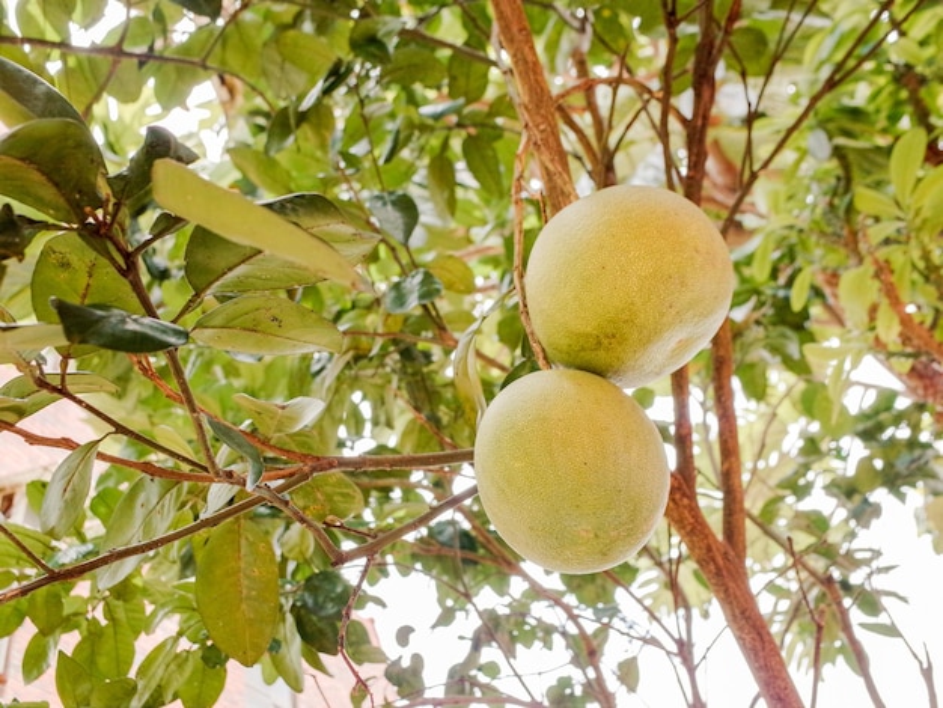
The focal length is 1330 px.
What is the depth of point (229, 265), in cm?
84.2
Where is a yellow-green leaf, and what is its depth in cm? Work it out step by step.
Position in the image: (68, 491)
Edge pixels: (50, 535), (94, 440)
Span in pixels = sqrt((94 - 50)^2 + (535 - 440)^2) = 105 px
Real span ≈ 7.4 cm
Distance from the camera = focal length * real span / span in pixels = 1330 * 7.4 / 105 = 93.7 cm
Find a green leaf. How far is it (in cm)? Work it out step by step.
Position in the image: (246, 222)
Edge pixels: (152, 175), (362, 280)
Span in pixels = sqrt((362 - 152)^2 + (280 - 175)^2) = 235 px
Real span ≈ 11.9 cm
Distance from the camera = focal length * real span / span in pixels = 1330 * 11.9 / 235 = 67.3 cm
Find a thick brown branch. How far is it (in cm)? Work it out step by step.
Position in the image: (729, 443)
Edge pixels: (720, 326), (741, 561)
Span in pixels = sqrt((741 - 720)^2 + (561 - 326)^2) = 236 px
Real span ≈ 23.5 cm
Distance from the camera = focal length * real span / span in pixels = 1330 * 23.5 / 236 = 132.4 cm
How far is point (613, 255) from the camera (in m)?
0.907
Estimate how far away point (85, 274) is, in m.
0.866
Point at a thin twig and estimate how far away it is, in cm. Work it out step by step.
Position in the image: (520, 250)
Edge pixels: (523, 136), (541, 368)
Span in pixels = sqrt((541 - 523)^2 + (368 - 136)^2) = 233 px
Real span ≈ 16.5 cm
Distance from the camera = focal length * real span / span in pixels = 1330 * 16.5 / 233 = 94.2 cm
